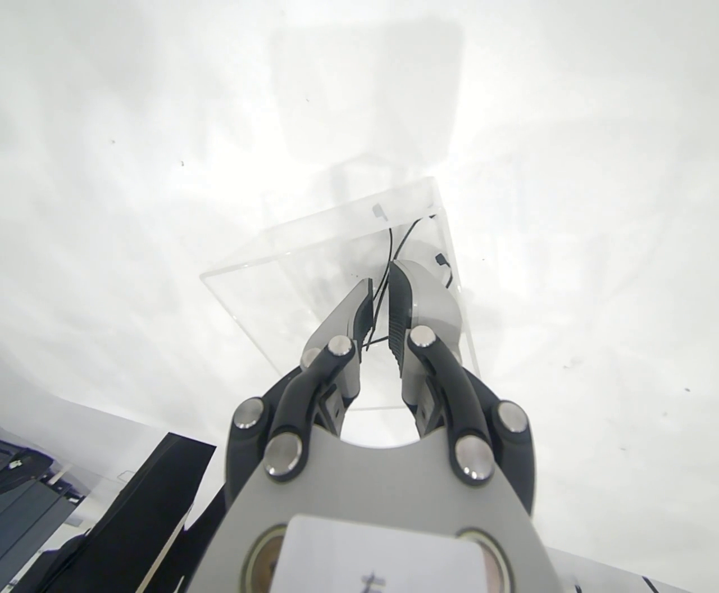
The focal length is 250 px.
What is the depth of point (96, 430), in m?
2.285
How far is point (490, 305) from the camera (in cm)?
13.3
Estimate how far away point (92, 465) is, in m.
2.865
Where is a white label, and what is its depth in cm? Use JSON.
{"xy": [326, 555], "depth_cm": 4.7}
